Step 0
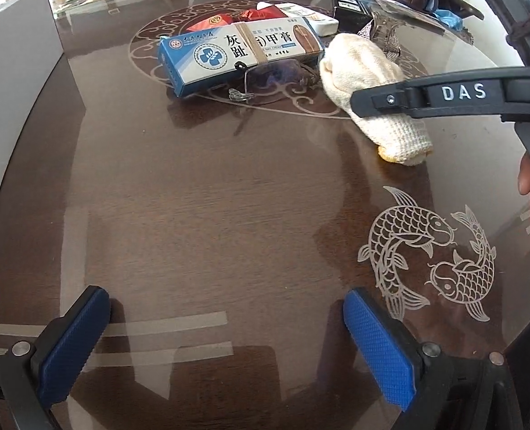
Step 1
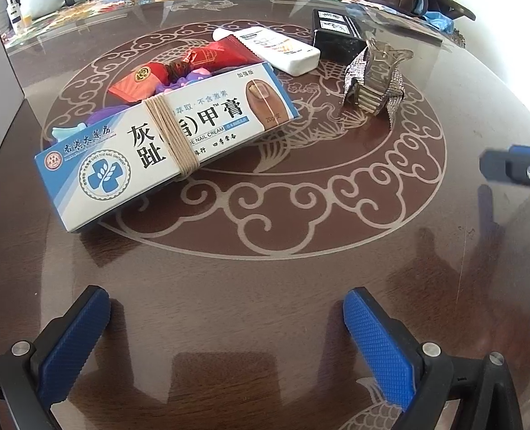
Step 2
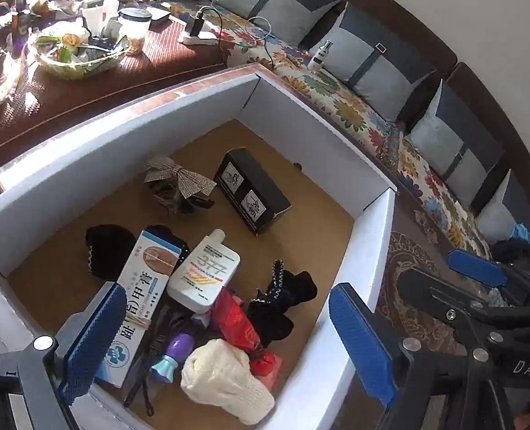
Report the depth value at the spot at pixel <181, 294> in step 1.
113 mm.

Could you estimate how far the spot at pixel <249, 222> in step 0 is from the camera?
Estimated at 136 mm.

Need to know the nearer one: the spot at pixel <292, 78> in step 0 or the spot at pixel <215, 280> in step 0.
The spot at pixel <215, 280> in step 0, by the look of it.

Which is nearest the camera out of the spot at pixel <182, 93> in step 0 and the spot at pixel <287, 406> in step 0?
The nearer one is the spot at pixel <287, 406> in step 0.

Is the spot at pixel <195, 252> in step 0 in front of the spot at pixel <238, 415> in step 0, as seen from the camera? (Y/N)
N

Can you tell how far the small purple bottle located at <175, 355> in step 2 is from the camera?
Roughly 214 mm from the viewpoint.

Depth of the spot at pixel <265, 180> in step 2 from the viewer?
About 337 mm.

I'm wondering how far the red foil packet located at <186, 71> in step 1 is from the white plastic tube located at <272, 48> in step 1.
Somewhere around 91 mm.

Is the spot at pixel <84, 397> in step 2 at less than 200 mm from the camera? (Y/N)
Y

